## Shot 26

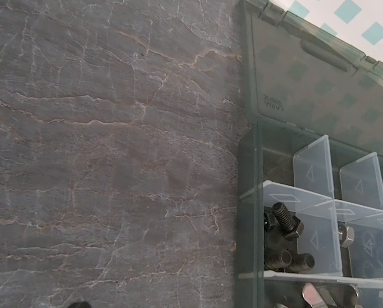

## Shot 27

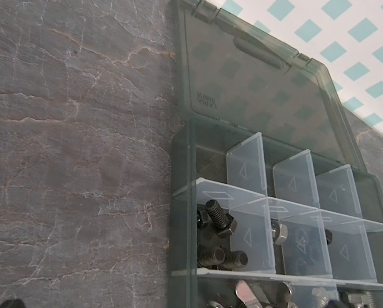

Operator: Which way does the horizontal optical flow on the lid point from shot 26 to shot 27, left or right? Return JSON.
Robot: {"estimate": "left"}
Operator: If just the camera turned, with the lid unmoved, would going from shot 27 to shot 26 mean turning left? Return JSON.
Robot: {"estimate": "yes"}
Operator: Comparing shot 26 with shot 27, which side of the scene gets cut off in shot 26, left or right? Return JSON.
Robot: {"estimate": "right"}
